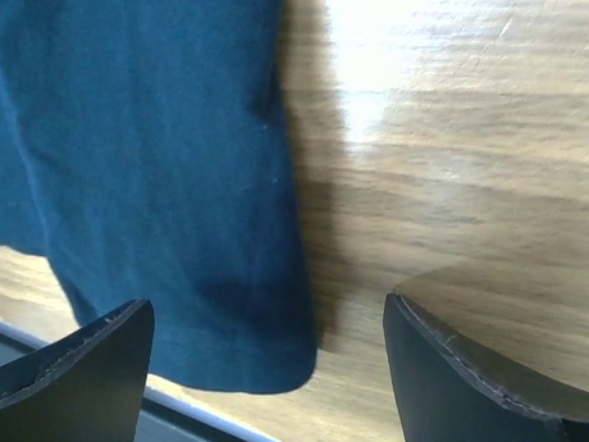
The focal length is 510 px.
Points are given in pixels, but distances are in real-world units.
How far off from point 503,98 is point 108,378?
0.350 feet

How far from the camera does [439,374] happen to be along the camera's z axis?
0.319 ft

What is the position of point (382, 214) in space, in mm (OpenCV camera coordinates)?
(24, -2, 140)

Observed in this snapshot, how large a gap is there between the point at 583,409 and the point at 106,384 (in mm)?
91

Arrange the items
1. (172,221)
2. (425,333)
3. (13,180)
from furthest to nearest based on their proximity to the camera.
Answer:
(13,180) → (172,221) → (425,333)

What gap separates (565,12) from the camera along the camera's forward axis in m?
0.100

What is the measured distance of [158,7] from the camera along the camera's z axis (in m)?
0.141

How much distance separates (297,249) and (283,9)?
0.215ft

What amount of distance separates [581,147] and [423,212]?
0.129 feet

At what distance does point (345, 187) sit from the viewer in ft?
0.467

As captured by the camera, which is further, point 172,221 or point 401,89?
point 172,221

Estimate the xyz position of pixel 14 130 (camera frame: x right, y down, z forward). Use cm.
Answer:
(-10.0, -3.3, 18.0)

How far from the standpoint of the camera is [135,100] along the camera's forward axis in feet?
0.516

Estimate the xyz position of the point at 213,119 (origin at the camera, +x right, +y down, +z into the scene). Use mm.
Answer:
(-23, -29, 145)

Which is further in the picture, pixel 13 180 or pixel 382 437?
pixel 13 180

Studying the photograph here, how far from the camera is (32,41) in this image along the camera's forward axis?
6.51 inches

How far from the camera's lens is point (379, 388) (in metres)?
0.166

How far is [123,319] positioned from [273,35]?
81mm

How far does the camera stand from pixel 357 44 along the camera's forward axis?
12.4 cm

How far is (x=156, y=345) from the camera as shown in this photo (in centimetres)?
19.2

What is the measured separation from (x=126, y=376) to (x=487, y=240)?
0.313 ft

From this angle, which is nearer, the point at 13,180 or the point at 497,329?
the point at 497,329

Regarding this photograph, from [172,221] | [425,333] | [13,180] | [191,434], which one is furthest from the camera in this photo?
[191,434]
